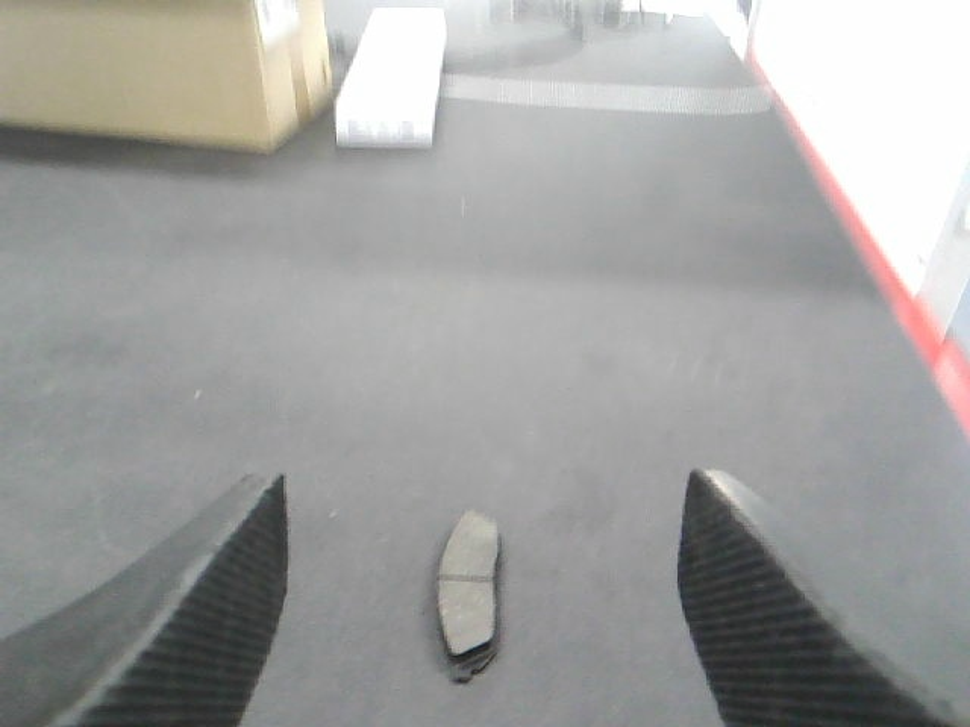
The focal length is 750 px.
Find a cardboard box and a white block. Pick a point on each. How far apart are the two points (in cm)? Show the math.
Cardboard box: at (231, 74), depth ≈ 100.9 cm
White block: at (385, 106), depth ≈ 107.8 cm
Difference across the image ≈ 19.7 cm
Depth difference = 107.8 − 100.9 = 6.9 cm
Straight-line distance = √(difference across the image² + depth difference²) = √(19.7² + 6.9²) = 20.9 cm
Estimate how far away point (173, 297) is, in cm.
73.3
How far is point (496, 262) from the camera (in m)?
0.806
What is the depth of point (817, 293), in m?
0.766
